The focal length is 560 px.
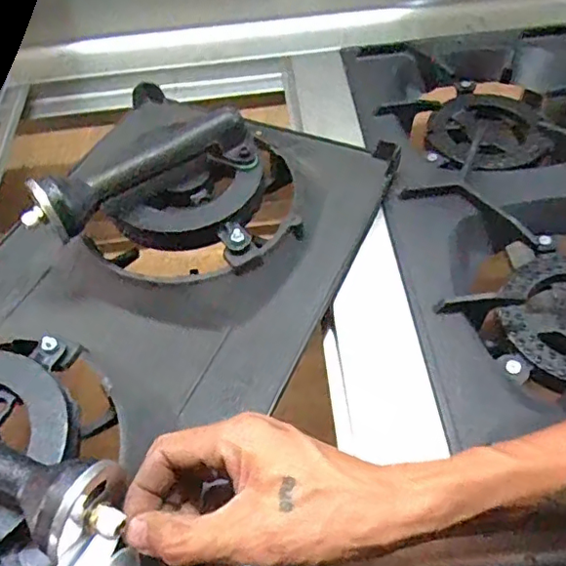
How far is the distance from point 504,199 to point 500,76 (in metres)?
0.226

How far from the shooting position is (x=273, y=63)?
2.259 ft

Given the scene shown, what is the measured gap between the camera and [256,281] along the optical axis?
1.422ft

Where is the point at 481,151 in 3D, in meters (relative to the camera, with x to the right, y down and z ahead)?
(0.213, -0.141, 0.605)

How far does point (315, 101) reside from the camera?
61.2 cm

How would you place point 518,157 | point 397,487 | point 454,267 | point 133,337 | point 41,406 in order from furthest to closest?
point 518,157, point 454,267, point 133,337, point 41,406, point 397,487

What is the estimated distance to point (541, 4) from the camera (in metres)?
0.707

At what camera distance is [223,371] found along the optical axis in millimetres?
408

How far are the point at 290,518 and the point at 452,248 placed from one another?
0.311 meters

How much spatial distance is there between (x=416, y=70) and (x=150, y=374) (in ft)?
1.546

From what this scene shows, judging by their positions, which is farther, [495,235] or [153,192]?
[495,235]

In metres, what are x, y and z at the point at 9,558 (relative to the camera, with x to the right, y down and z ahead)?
(-0.145, 0.146, 0.299)

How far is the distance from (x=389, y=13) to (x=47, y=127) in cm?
45.1

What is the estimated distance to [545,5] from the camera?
71.1 cm

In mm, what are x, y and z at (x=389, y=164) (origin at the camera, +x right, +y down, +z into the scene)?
(99, -110, 523)

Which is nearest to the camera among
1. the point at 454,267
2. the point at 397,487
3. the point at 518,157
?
the point at 397,487

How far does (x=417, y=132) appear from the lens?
60.3 centimetres

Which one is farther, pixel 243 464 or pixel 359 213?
pixel 359 213

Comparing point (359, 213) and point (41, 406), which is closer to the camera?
point (41, 406)

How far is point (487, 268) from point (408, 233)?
0.253 feet

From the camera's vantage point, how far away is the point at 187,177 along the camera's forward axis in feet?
1.459

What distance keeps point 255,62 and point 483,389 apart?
487mm

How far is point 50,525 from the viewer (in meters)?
0.259
